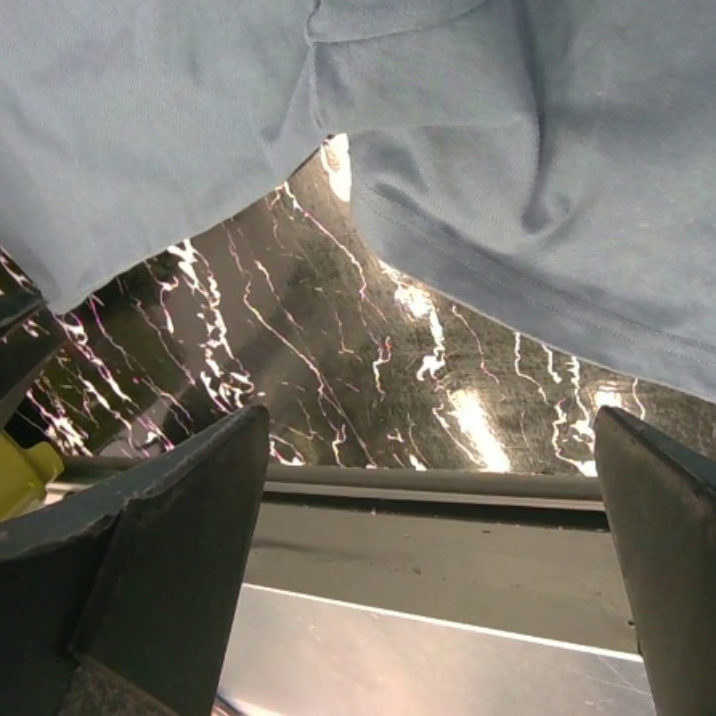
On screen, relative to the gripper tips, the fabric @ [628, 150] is higher.
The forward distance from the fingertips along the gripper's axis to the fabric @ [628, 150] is 10.5 centimeters.
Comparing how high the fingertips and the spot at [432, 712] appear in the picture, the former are higher.
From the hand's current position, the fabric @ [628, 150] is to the right.
